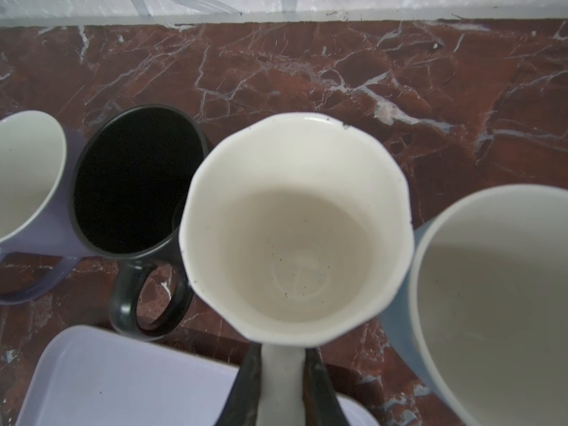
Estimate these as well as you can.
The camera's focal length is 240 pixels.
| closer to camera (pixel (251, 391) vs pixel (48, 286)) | Pixel (251, 391). |
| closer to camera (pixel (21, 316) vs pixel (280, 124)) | Pixel (280, 124). |
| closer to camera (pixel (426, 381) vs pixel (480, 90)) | Pixel (426, 381). |
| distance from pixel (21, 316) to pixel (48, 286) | 7.5 cm. |
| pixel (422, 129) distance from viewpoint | 21.1 cm. |
